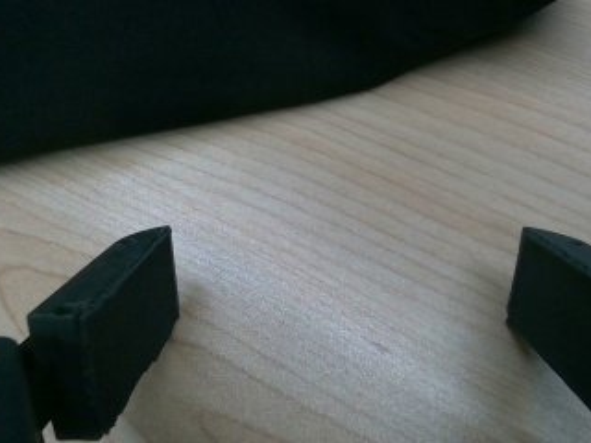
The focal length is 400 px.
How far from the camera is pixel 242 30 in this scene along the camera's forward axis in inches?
5.93

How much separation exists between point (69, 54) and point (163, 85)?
34 mm

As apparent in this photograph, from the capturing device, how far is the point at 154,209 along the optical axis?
13.4cm

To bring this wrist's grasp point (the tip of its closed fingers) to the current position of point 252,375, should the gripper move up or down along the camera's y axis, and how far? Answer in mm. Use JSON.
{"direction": "down", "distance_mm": 33}

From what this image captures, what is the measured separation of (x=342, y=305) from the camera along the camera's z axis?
11.7 cm

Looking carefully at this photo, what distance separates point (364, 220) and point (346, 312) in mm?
31

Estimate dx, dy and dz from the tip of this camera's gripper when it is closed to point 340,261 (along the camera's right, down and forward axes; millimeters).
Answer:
(2, 4, 11)

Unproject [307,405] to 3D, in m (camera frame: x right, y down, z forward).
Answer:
(0.003, 0.048, 0.105)

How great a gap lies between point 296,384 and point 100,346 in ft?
0.192

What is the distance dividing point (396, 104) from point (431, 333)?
87 mm

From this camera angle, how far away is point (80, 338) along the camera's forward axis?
60 mm

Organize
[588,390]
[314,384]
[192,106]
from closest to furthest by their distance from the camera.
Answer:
1. [588,390]
2. [314,384]
3. [192,106]

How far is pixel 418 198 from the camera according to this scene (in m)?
0.133

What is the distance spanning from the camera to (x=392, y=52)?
0.157 meters

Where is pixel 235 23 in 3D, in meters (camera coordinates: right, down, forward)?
(-0.022, -0.074, 0.150)

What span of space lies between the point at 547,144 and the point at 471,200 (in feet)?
0.129

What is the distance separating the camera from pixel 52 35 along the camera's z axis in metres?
0.144

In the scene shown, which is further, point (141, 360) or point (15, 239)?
point (15, 239)

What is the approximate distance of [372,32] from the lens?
155 mm

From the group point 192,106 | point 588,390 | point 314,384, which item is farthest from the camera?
point 192,106

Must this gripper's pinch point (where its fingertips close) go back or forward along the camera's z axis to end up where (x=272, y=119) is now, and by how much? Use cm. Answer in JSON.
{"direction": "forward", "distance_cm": 3.9}

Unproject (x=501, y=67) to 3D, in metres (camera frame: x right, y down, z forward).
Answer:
(0.084, -0.063, 0.160)

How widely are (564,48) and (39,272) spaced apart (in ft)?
0.705

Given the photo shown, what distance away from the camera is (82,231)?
0.430ft

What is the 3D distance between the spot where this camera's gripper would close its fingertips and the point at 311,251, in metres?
0.015

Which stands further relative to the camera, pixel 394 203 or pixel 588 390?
pixel 394 203

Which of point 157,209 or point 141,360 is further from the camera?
point 157,209
